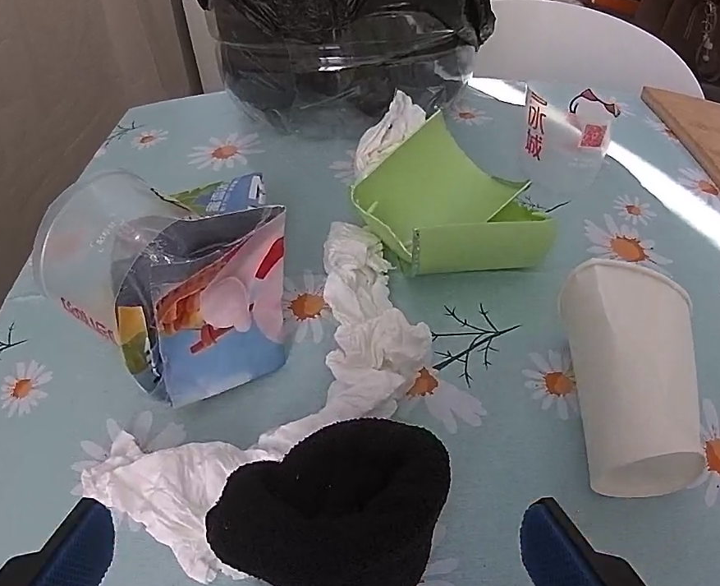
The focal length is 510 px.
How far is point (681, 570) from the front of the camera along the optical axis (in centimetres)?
16.8

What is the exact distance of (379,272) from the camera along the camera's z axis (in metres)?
0.28

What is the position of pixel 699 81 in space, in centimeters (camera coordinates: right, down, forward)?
(74.9, -48.9, 86.0)

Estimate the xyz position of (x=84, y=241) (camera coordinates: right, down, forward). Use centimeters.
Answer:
(-11.6, -2.5, 19.3)

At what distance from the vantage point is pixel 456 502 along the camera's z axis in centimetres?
20.1

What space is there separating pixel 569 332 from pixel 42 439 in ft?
0.90

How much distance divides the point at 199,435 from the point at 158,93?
3.442 feet

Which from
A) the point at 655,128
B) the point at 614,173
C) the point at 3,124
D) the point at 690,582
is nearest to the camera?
the point at 690,582

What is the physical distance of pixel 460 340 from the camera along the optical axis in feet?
0.86

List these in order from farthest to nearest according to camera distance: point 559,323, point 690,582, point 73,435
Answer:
point 559,323
point 73,435
point 690,582

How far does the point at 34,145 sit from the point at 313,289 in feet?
1.95

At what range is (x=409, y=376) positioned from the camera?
0.745ft

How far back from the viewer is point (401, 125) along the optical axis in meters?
0.36

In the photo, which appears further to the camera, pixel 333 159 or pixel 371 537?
pixel 333 159

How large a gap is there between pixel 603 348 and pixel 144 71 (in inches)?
43.69

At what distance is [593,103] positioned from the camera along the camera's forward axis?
34.0 cm

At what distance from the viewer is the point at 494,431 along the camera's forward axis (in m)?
0.22

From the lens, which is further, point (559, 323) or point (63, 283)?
point (559, 323)

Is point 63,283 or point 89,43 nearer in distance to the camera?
point 63,283

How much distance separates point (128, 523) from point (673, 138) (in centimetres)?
56.1

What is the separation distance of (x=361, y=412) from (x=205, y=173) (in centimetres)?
27.0

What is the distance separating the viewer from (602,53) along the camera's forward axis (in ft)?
1.78

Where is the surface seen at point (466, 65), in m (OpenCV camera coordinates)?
(0.093, -0.195, 0.396)
